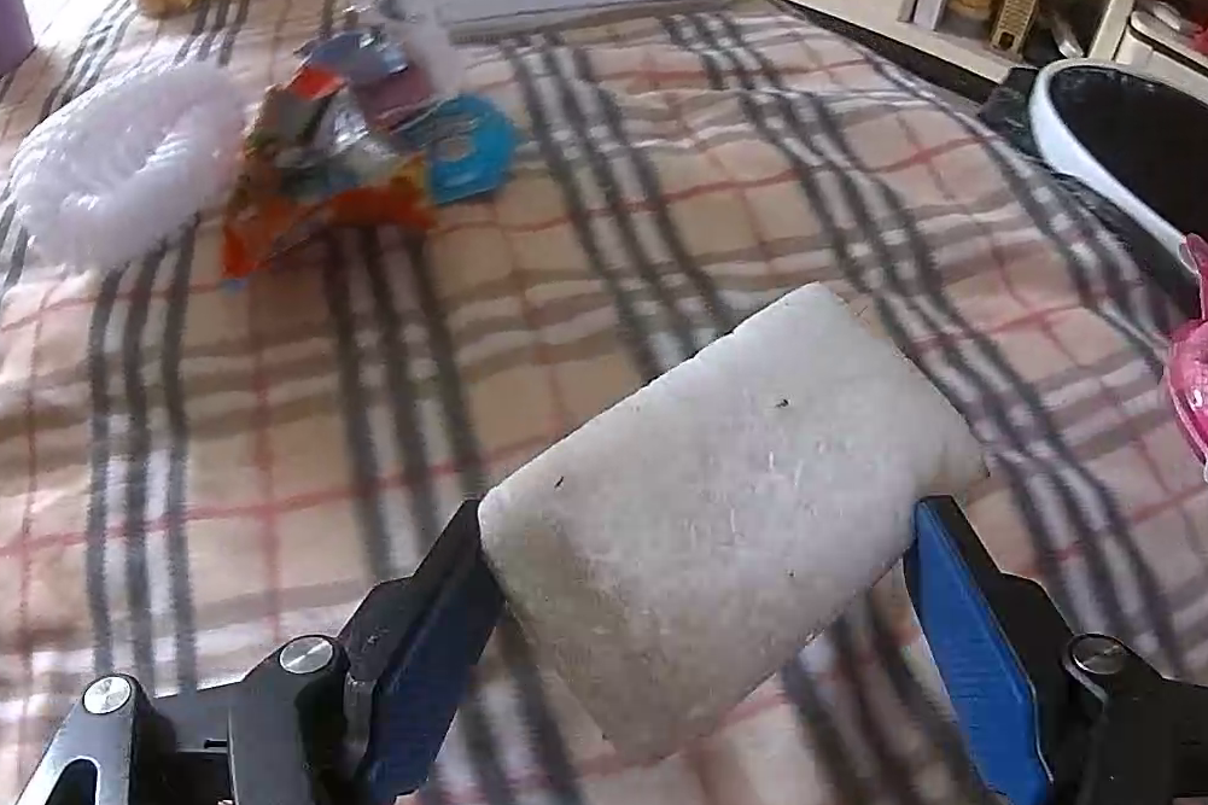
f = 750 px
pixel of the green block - not in frame
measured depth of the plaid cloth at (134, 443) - 6.1 inches
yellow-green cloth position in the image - yellow-green cloth not visible
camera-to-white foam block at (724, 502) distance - 4.3 inches
